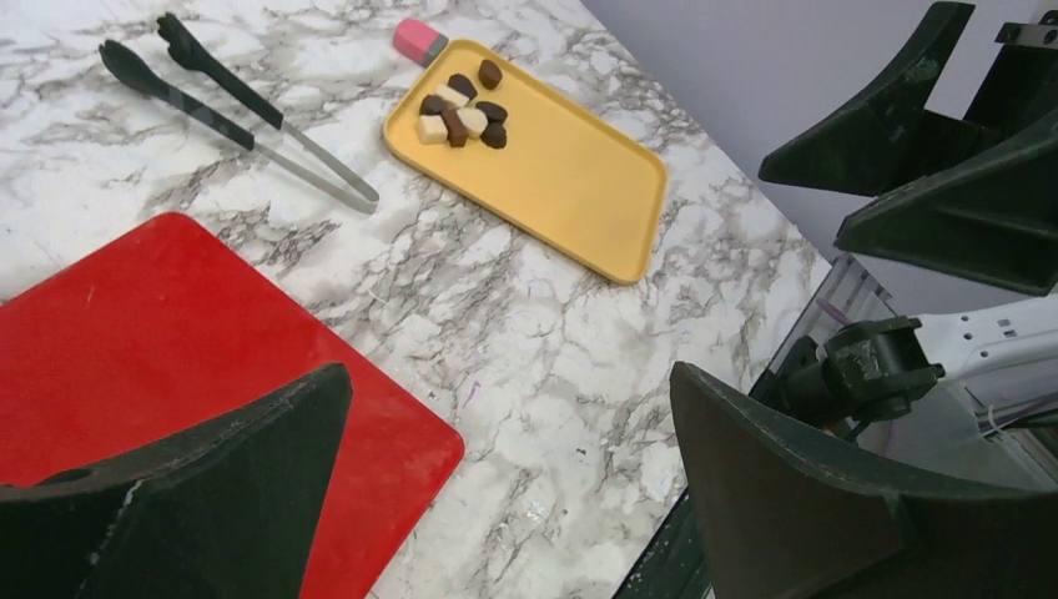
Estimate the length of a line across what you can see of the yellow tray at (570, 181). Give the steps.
Real span ≈ 31.1 cm
Edges: (413, 86), (655, 225)
Apparent span = sqrt((655 - 413)^2 + (225 - 86)^2) = 279 px
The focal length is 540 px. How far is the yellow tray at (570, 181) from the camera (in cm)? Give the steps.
Depth = focal length * real span / apparent span = 540 * 31.1 / 279 = 60.2 cm
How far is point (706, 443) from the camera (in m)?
0.119
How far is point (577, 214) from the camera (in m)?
0.592
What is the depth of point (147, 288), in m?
0.314
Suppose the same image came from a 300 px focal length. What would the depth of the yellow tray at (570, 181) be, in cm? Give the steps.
Depth = focal length * real span / apparent span = 300 * 31.1 / 279 = 33.4 cm
